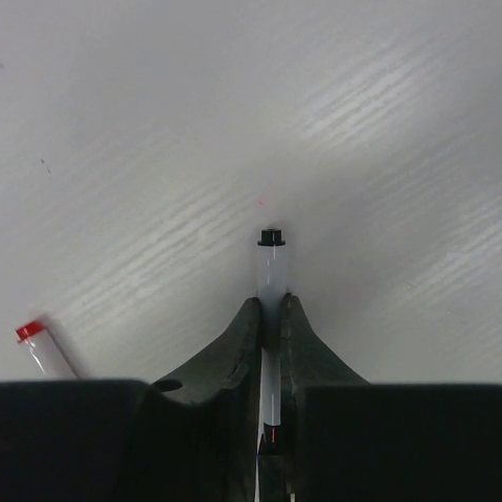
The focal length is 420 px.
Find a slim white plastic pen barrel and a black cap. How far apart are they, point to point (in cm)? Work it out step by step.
Slim white plastic pen barrel: pixel (37, 340), depth ≈ 15.1 cm
Black cap: pixel (271, 237), depth ≈ 14.2 cm
Difference in the image plane ≈ 9.4 cm
Depth difference = 15.1 − 14.2 = 0.9 cm
Straight-line distance = √(difference in the image plane² + depth difference²) = √(9.4² + 0.9²) = 9.4 cm
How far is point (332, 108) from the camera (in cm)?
13.8
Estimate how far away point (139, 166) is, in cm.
14.3
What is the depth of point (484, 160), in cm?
14.1
